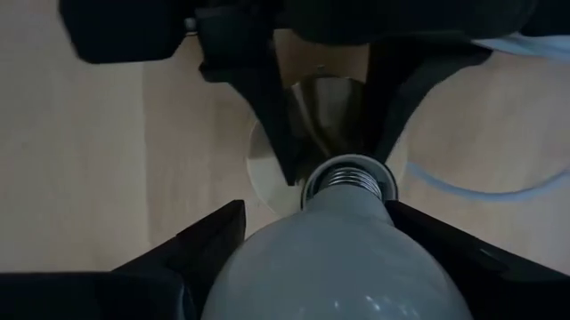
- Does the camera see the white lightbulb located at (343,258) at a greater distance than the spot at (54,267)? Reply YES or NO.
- NO.
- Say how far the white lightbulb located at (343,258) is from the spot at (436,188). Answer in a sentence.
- I'd say 6.6 inches.
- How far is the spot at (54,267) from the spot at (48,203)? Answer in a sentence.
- It comes to 2.0 inches.
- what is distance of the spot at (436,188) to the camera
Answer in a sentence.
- That's 7.9 inches.
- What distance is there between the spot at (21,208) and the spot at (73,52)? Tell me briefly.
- About 4.5 inches apart.
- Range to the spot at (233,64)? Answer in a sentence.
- It's roughly 4.3 inches from the lens.
